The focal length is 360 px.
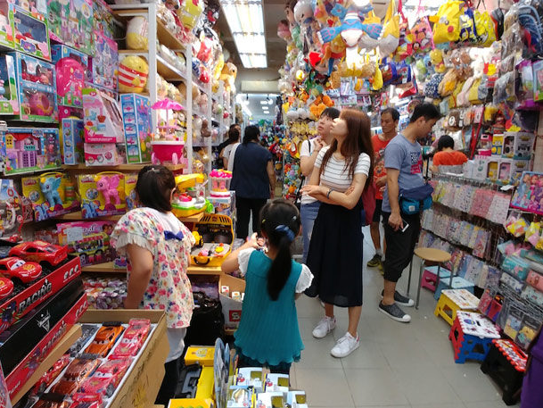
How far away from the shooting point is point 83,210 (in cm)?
230

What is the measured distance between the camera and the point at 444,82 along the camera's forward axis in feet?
14.7

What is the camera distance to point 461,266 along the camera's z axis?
13.1 feet

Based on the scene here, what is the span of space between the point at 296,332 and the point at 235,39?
7658mm

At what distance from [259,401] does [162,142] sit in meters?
1.91

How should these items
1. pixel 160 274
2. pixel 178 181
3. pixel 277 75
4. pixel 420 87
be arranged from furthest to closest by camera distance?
pixel 277 75 > pixel 420 87 > pixel 178 181 > pixel 160 274

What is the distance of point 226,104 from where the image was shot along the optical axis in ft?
27.8

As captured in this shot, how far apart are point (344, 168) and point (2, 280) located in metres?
2.02

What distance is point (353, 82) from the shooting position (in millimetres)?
4800

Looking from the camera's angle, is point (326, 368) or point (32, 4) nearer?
point (32, 4)

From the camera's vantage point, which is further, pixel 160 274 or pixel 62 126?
pixel 62 126

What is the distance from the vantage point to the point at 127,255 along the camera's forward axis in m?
1.77

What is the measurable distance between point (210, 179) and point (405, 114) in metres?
3.66

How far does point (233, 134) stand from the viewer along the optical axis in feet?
17.5

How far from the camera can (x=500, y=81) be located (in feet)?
9.73

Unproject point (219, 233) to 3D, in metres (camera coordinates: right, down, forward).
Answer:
(-0.45, 0.25, 3.12)

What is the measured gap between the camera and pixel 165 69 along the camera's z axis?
3706mm

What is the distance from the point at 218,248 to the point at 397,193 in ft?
4.93

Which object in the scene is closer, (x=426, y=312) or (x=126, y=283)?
(x=126, y=283)

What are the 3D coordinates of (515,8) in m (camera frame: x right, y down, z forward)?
(1.82, -1.46, 2.70)

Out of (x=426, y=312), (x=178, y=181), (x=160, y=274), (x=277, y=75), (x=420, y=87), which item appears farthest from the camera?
(x=277, y=75)

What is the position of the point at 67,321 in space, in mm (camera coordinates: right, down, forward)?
(-600, 346, 1056)

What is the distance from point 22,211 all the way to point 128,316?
3.67 ft
